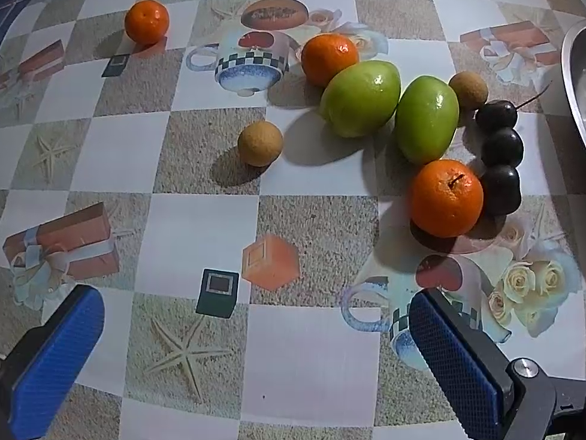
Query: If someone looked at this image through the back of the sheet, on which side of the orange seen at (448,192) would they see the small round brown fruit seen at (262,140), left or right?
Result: Right.
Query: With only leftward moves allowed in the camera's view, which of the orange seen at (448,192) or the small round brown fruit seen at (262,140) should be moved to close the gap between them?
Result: The orange.
